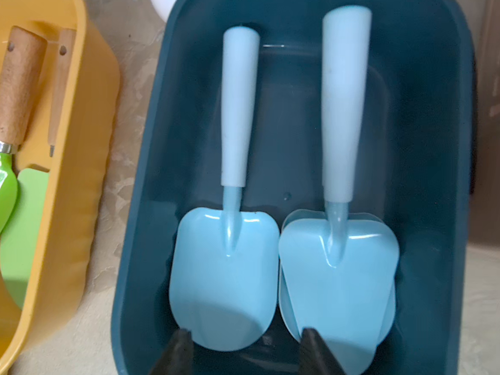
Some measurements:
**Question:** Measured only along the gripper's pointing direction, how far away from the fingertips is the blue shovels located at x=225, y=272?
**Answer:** About 8.7 centimetres.

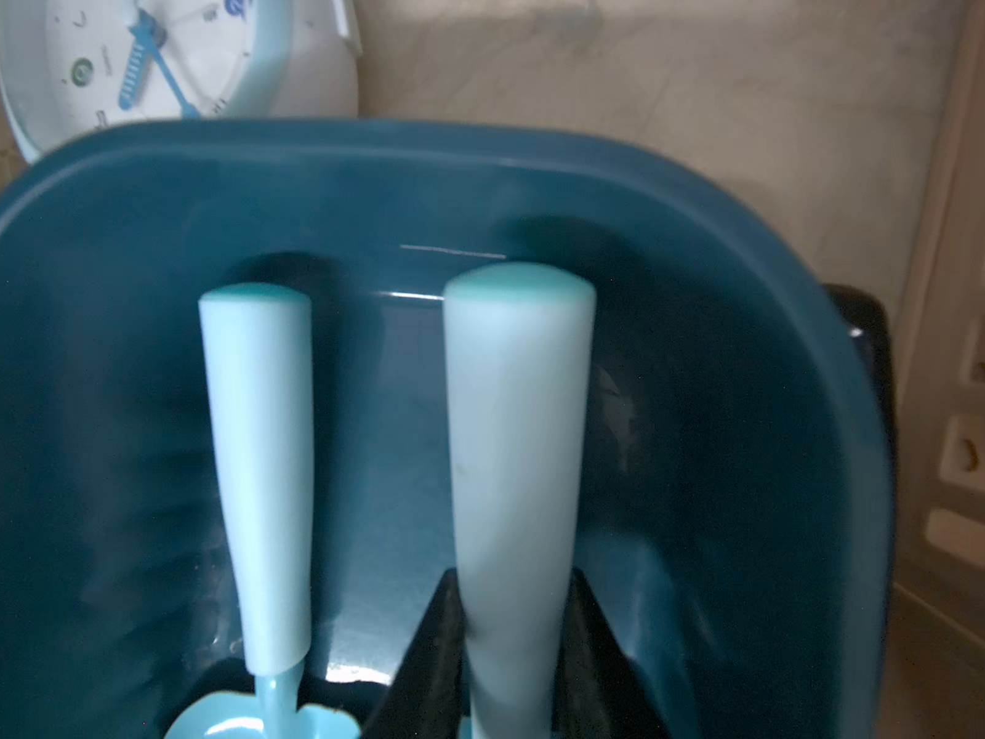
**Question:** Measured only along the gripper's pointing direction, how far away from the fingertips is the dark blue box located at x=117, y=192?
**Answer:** About 2.0 centimetres.

